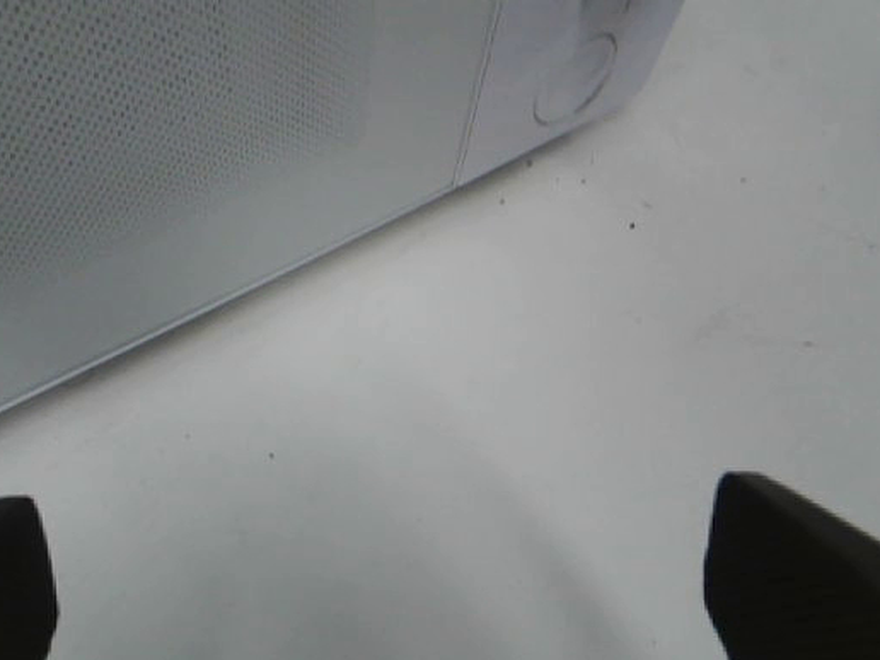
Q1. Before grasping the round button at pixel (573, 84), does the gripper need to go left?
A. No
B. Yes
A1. A

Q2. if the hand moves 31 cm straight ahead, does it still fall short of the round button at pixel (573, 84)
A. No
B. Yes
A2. A

